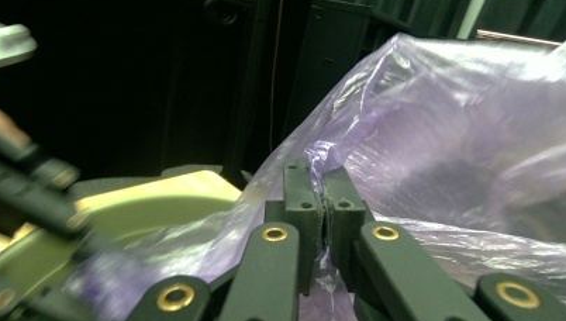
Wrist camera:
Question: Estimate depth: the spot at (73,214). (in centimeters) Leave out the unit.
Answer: 14.4

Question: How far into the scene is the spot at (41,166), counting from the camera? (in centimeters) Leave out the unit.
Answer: 14.6

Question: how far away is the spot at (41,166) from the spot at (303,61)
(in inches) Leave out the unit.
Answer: 60.9

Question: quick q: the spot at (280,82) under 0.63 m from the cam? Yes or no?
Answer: no

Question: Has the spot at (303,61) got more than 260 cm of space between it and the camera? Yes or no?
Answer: no

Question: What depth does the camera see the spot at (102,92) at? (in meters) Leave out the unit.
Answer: 1.182

